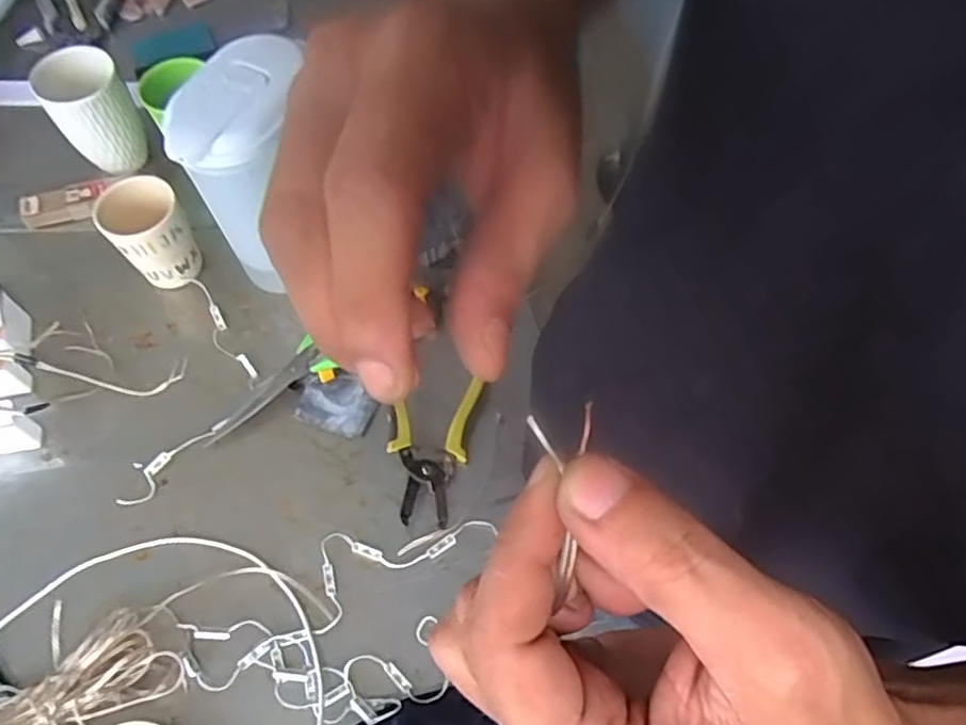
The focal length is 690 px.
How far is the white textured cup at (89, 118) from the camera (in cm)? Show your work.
Opposite edges: (57, 50), (129, 176)
Actual size ≈ 14.5 cm
Size in pixels = √((129 − 57)² + (176 − 50)²) = 145 px
Depth = focal length × actual size ÷ size in pixels = 690 × 14.5 ÷ 145 = 69.0 cm
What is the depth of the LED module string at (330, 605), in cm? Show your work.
Opposite edges: (183, 671), (494, 527)
Actual size ≈ 27.0 cm
Size in pixels = √((494 − 183)² + (671 − 527)²) = 343 px
Depth = focal length × actual size ÷ size in pixels = 690 × 27.0 ÷ 343 = 54.3 cm
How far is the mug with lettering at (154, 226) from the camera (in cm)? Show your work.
Opposite edges: (108, 185), (199, 278)
Actual size ≈ 12.3 cm
Size in pixels = √((199 − 108)² + (278 − 185)²) = 130 px
Depth = focal length × actual size ÷ size in pixels = 690 × 12.3 ÷ 130 = 65.3 cm
